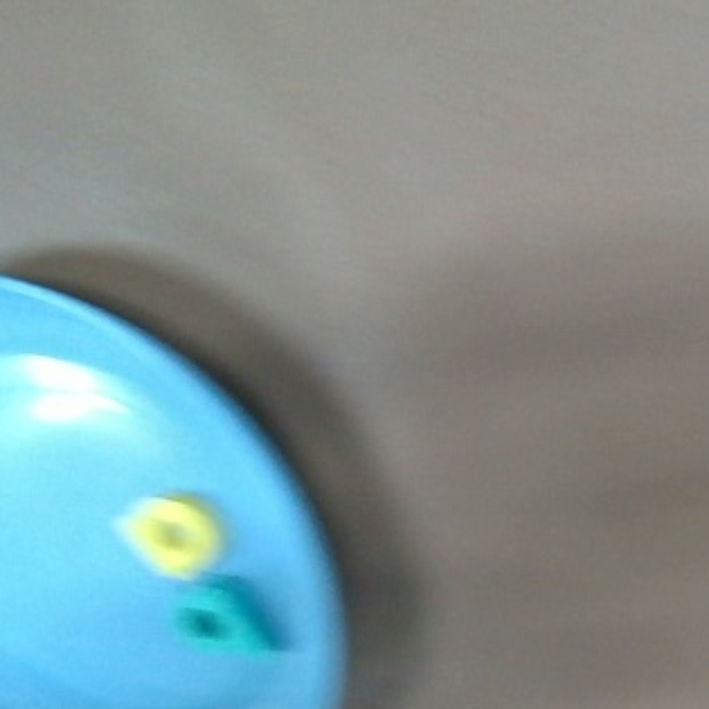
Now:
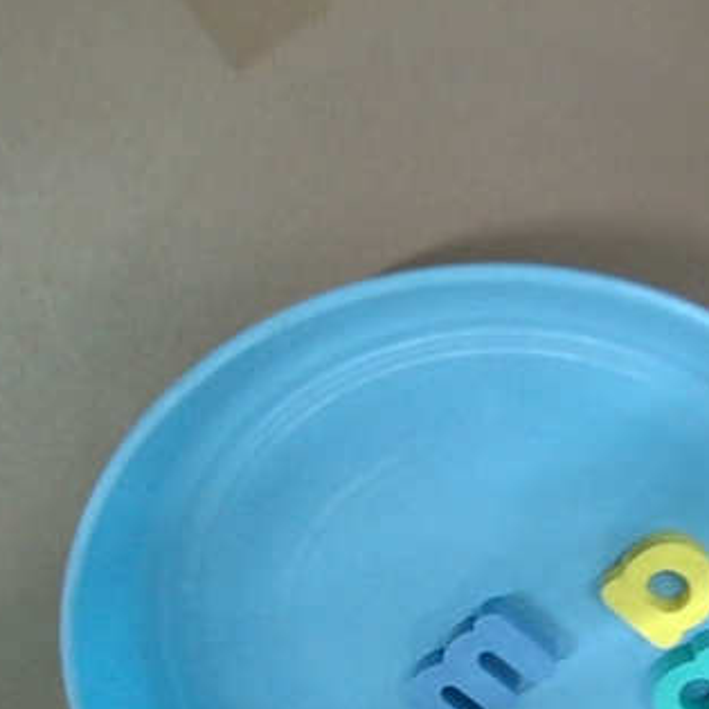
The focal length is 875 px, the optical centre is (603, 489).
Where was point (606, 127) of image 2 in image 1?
[130, 192]
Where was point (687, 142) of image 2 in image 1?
[185, 211]
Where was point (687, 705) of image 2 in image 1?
[213, 631]
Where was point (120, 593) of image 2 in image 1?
out of view
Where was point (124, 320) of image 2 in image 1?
out of view
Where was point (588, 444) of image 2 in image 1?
[129, 418]
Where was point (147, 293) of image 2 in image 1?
out of view
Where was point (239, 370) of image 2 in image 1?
out of view
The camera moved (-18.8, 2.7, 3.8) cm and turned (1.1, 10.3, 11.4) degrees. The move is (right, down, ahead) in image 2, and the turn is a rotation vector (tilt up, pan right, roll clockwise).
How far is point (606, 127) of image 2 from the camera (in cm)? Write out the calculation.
Same point in image 1: (130, 192)
Lens distortion: small
With the camera's turn undone = (130, 192) rotated by (-1.1, -10.3, -11.4) degrees = (-151, 301)
Disparity in x = -151 - 606 = -757 px
Pixels from centre = -151 - 603 = -754 px
Depth = (focal length * move right - pixels from centre * move ahead) / disparity = (875 * (-18.8) - (-754) * 3.8) / (-757) = (-16450 - (-2865.2)) / (-757) = -13584.8 / (-757) = 17.9 cm
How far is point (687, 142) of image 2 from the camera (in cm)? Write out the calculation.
Same point in image 1: (185, 211)
Lens distortion: small
With the camera's turn undone = (185, 211) rotated by (-1.1, -10.3, -11.4) degrees = (-78, 312)
Disparity in x = -78 - 687 = -765 px
Pixels from centre = -78 - 603 = -681 px
Depth = (focal length * move right - pixels from centre * move ahead) / disparity = (875 * (-18.8) - (-681) * 3.8) / (-765) = (-16450 - (-2587.8)) / (-765) = -13862.2 / (-765) = 18.1 cm
